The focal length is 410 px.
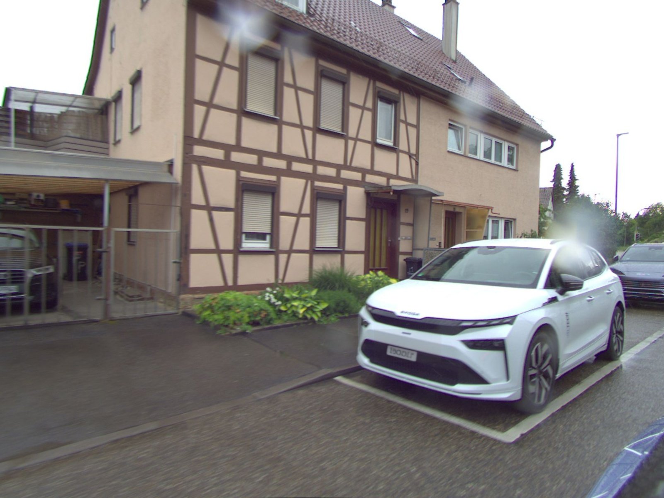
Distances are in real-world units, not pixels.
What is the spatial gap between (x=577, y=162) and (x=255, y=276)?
73.8 metres

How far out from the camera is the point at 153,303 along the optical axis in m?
8.13

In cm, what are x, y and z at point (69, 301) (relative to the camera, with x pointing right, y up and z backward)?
(-532, -103, -804)

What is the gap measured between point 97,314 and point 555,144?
1729cm

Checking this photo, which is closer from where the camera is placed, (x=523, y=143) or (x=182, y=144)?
(x=182, y=144)

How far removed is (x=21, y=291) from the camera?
6.18 meters

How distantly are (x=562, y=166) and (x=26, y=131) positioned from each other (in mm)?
73487

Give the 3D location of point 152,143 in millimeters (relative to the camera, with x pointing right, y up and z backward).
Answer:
(-3966, 2237, -8859)

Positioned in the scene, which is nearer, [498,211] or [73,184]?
[73,184]

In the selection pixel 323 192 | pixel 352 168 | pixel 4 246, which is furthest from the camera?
pixel 352 168

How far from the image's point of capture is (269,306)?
22.0 ft

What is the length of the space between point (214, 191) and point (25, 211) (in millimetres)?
7837

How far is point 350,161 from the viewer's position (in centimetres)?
1028

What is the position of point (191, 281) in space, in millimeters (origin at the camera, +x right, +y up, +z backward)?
(-2676, -593, -7686)

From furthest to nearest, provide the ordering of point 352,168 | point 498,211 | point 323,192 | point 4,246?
point 498,211 → point 352,168 → point 323,192 → point 4,246

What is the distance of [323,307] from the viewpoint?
292 inches

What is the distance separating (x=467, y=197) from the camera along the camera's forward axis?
13802 mm

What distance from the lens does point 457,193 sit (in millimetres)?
13426

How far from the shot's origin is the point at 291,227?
918cm

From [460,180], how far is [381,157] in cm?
372

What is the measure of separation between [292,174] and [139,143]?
389cm

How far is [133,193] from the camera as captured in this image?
1004cm

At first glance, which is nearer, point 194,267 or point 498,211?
point 194,267
